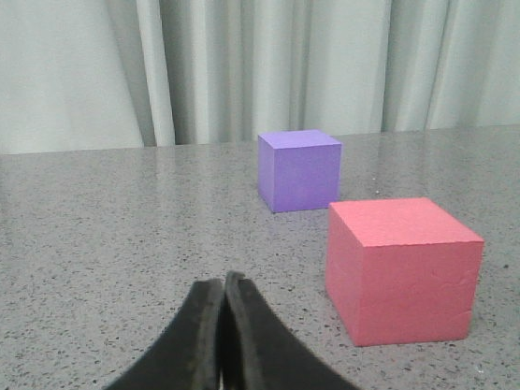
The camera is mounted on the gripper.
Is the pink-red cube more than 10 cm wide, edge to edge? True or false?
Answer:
False.
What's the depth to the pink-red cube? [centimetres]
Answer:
About 22.6 cm.
